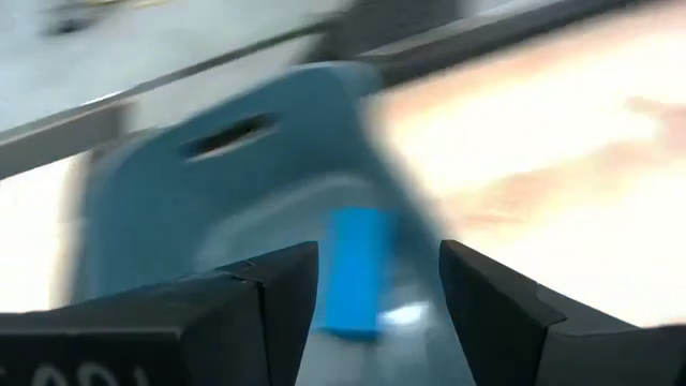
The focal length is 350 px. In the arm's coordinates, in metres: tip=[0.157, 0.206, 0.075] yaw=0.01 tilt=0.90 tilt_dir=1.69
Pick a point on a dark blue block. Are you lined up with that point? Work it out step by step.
Dark blue block: at (354, 268)
Spot straight below the gripper: (390, 318)
Error right in the image: about -0.016 m
Error up in the image: about 0.020 m
Image right, in the arm's axes = (cos(yaw), sin(yaw)) = (cos(0.01), sin(0.01)) = (1.000, 0.010)
Image up, in the arm's axes = (-sin(yaw), cos(yaw)) = (-0.010, 1.000)
Move = error right * image right + error up * image up = -0.016 * (1.000, 0.010) + 0.020 * (-0.010, 1.000) = (-0.016, 0.020) m
Target = tip + move = (0.157, 0.206) + (-0.016, 0.020) = (0.141, 0.226) m
Length of the move = sqrt((-0.016)^2 + 0.020^2) = 0.026 m
Lined up (within 0.02 m)? 0.026 >= 0.02, so no
